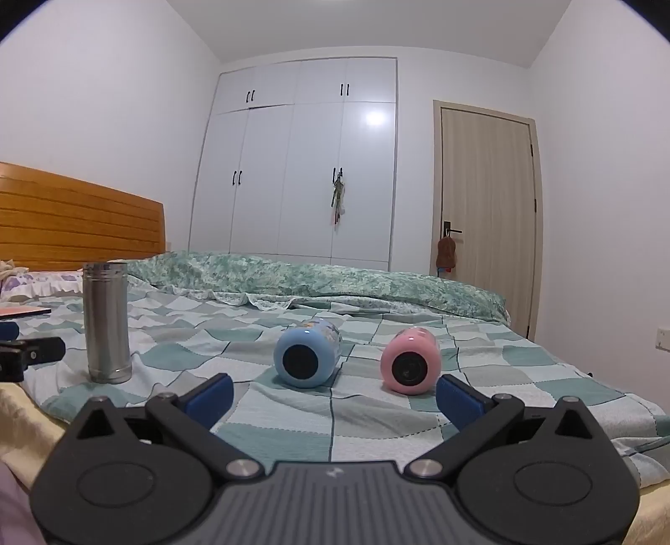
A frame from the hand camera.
Where along the depth axis is point (x=382, y=268), counting from the camera? Reply in plain English. Answer: 7.6 feet or so.
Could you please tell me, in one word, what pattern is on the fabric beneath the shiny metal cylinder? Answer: Checkered
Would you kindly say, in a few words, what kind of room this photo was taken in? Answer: A bedroom
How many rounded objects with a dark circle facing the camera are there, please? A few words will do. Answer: Two rounded objects
Range to the pink cup near (x=411, y=360)? Reply in plain English. Answer: Its depth is about 1.3 feet.
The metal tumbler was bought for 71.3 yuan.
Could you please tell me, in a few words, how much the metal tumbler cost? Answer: 71.3 yuan
depth from camera for the blue cup near (x=306, y=352)
Reply in plain English. Answer: Roughly 1.3 feet.
